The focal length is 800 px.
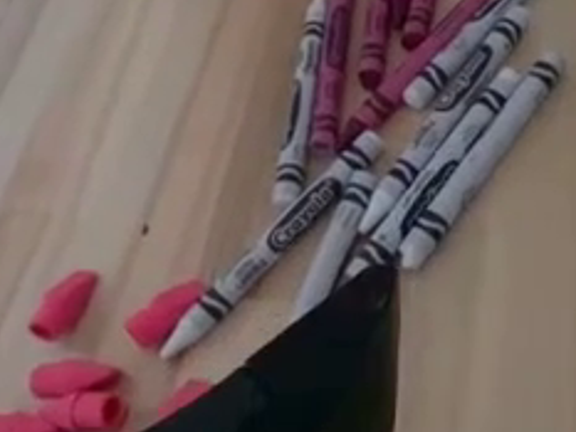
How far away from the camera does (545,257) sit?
0.214 m

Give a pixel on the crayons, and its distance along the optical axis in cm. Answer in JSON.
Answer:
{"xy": [416, 87], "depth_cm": 25.3}

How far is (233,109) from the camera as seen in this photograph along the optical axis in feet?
0.949

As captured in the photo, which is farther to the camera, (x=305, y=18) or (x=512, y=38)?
(x=305, y=18)

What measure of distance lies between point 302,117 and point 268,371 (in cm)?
19.6

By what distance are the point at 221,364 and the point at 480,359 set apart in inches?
2.99

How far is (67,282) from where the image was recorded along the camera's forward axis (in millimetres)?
271

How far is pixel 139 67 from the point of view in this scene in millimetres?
321

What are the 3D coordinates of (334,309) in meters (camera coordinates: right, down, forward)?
(0.006, 0.010, 0.091)

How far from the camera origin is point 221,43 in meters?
0.310

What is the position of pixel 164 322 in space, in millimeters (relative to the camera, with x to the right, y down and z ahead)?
(-34, 31, 247)

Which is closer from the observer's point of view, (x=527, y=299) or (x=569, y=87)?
(x=527, y=299)

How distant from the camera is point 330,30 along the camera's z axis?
0.921 feet

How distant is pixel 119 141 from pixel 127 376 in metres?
0.092

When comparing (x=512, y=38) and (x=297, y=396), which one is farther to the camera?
(x=512, y=38)

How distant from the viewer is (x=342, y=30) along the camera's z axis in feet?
0.920

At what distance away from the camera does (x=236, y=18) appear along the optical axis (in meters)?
0.314

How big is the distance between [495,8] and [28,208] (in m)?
0.178
